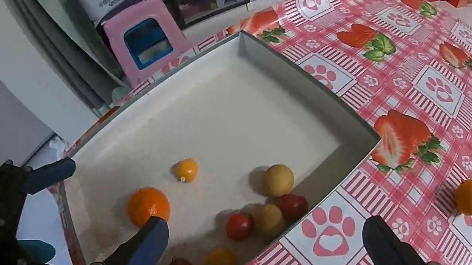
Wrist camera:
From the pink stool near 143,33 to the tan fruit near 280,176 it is one hundred two centimetres.
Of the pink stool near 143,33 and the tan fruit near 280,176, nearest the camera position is the tan fruit.
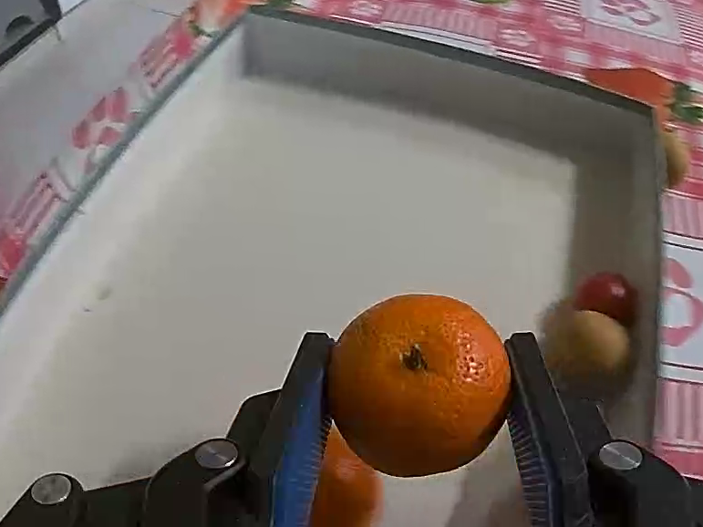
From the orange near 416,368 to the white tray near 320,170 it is sixteen centimetres.
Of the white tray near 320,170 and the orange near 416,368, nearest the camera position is the orange.
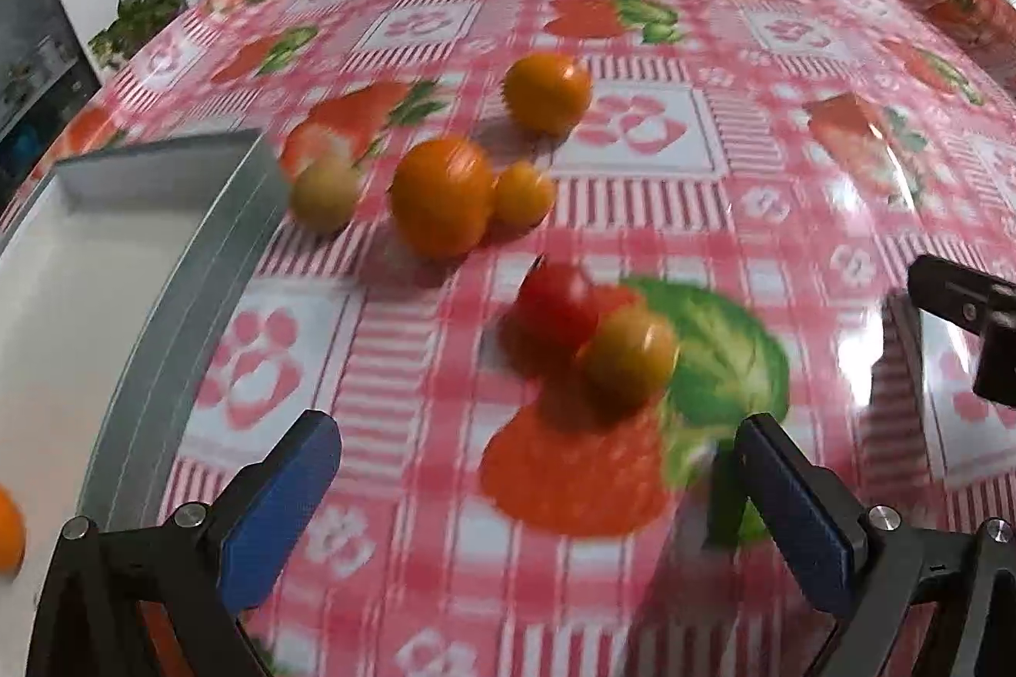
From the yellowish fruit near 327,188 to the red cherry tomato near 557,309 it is nine centimetres.
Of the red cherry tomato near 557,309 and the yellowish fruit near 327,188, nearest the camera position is the red cherry tomato.
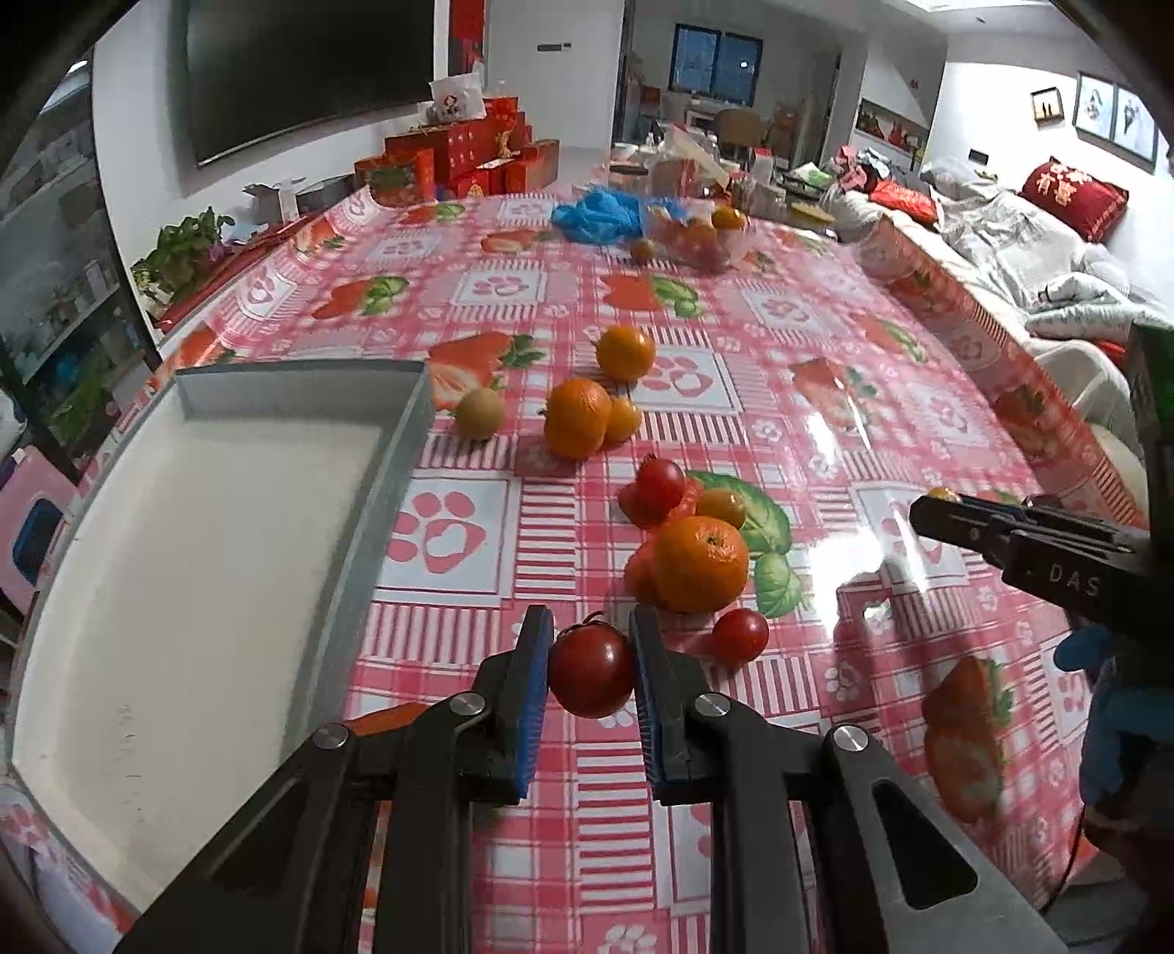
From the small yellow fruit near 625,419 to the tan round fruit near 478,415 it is seven centimetres.
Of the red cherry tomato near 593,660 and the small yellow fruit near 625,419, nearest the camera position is the red cherry tomato.
